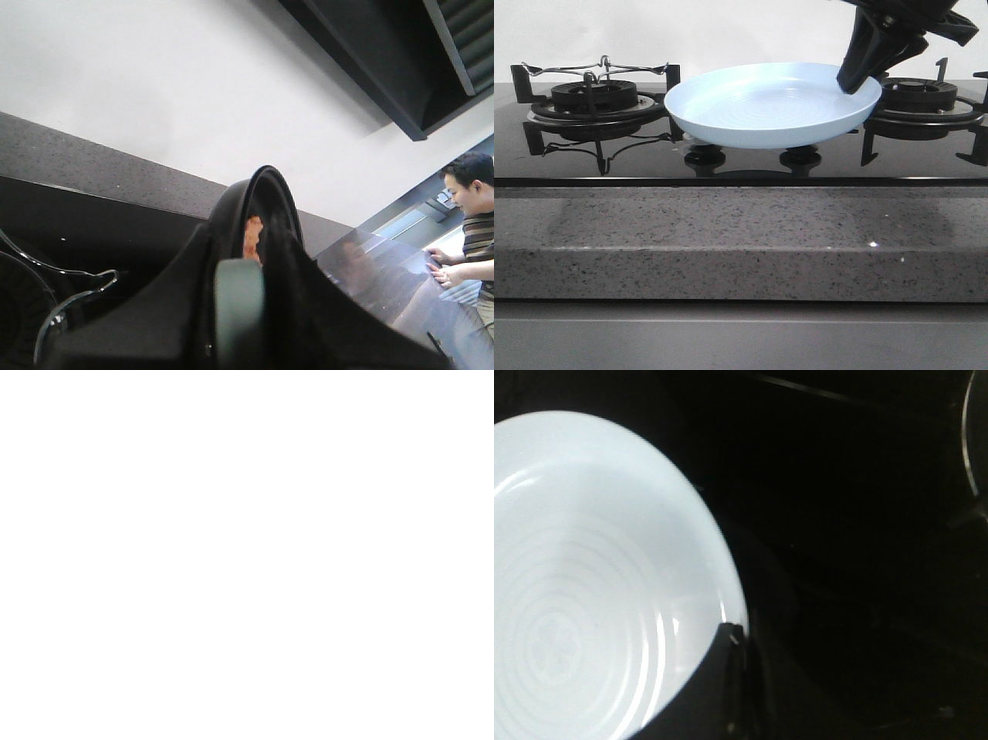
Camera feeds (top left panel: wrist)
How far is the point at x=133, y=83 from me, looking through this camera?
The depth is 47.9 cm.
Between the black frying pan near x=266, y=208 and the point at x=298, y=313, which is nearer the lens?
The point at x=298, y=313 is nearer.
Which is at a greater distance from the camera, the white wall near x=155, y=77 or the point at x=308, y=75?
The point at x=308, y=75, it's more distant.
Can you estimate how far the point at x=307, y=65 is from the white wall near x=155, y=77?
22.5 cm
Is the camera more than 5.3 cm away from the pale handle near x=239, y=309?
yes
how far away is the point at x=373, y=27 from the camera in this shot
It's about 48.7 cm away.
